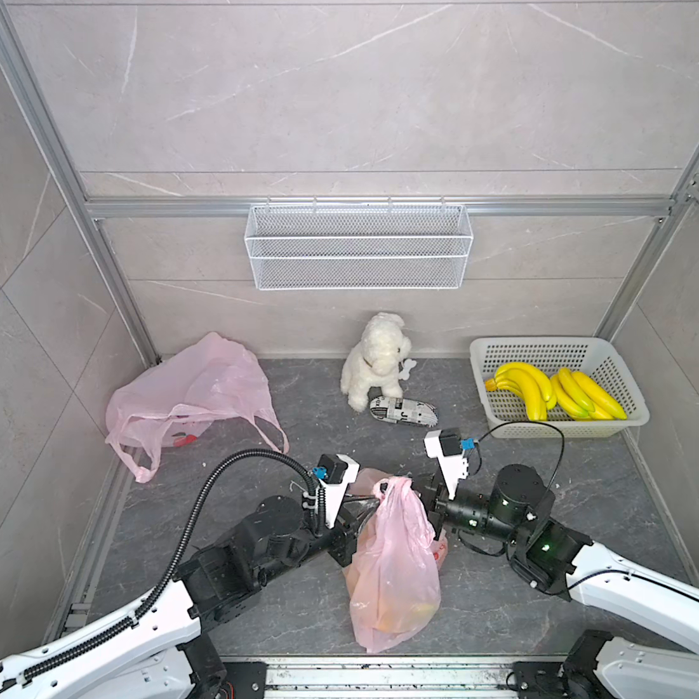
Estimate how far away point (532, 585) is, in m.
0.578
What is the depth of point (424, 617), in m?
0.733
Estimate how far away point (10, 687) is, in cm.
42.2
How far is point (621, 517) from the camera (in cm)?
94.3
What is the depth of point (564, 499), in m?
0.971
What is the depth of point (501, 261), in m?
1.057
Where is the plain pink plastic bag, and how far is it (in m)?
(171, 399), 1.025 m
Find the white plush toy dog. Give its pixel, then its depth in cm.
(375, 361), 99.4 cm
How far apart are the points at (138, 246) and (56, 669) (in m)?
0.845
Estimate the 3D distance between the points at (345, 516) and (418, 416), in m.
0.486
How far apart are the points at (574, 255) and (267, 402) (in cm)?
77.8
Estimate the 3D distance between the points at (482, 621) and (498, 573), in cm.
9.6
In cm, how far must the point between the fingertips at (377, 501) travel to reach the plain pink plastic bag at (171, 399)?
56.7
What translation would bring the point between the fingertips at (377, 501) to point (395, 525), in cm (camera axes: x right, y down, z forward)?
2.4, 2.7, -3.4
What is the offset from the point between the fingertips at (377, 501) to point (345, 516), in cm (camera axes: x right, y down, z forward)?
-4.8, 0.3, -7.8
